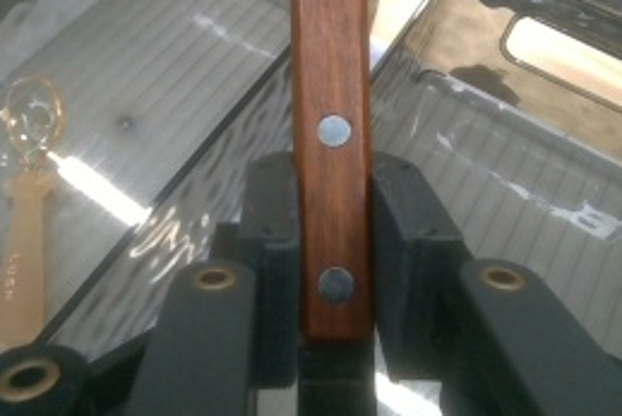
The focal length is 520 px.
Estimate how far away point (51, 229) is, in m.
0.237
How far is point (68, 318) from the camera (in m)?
0.146
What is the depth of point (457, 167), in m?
0.263
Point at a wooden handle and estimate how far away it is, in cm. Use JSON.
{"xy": [20, 308], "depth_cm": 21.7}
